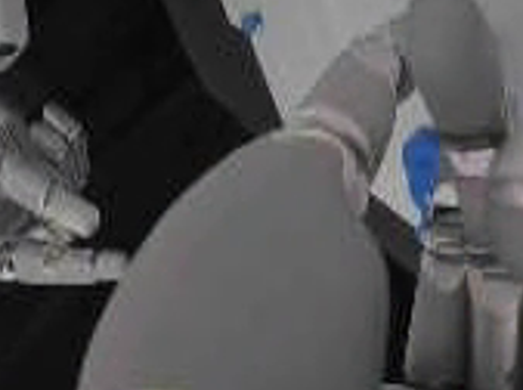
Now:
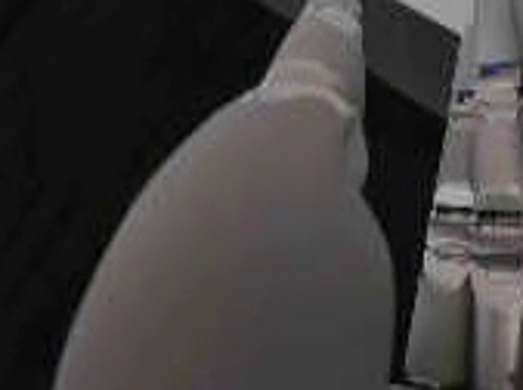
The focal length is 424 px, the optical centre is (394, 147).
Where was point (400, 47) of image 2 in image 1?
out of view
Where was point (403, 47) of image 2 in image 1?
out of view
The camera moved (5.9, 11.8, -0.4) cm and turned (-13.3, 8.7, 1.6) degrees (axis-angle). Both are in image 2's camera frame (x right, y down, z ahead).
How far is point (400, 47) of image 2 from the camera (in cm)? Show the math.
Match in image 1: out of view, so can't triangulate
Depth ≈ 31.3 cm
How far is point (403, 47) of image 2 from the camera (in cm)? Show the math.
Match in image 1: out of view, so can't triangulate
Depth ≈ 31.1 cm
